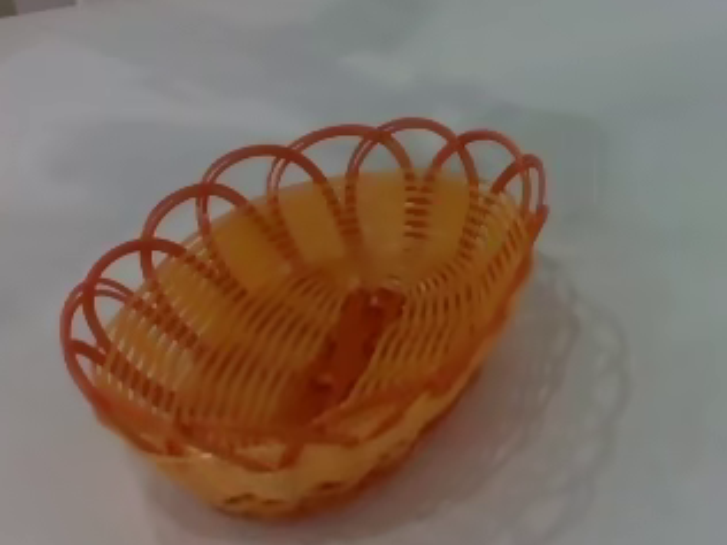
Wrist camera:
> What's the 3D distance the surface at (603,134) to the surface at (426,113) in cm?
8.0cm
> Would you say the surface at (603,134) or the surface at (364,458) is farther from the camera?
The surface at (603,134)
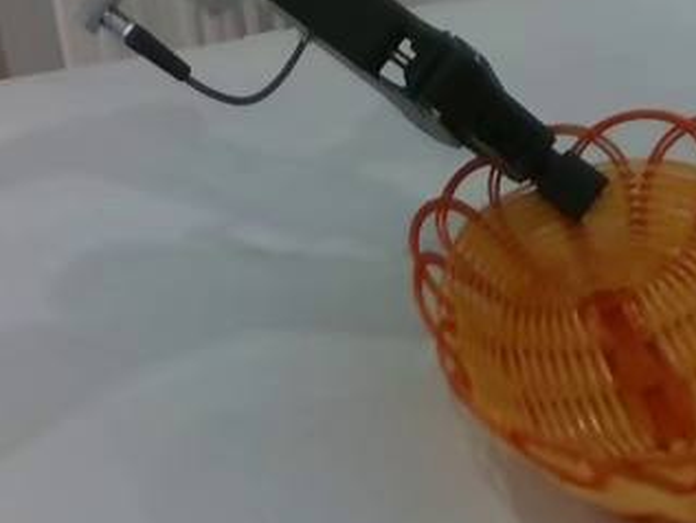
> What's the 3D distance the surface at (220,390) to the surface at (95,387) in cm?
4.4cm
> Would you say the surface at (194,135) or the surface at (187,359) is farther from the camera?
The surface at (194,135)
